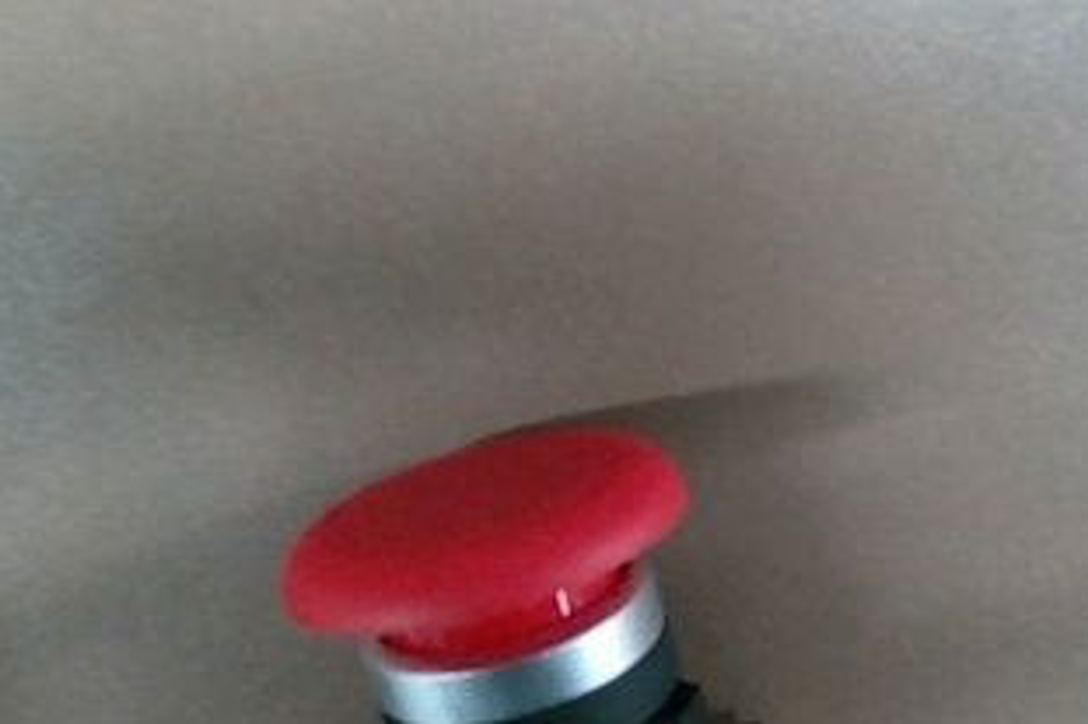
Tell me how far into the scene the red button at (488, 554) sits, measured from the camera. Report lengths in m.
0.124
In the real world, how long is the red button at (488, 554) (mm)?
38
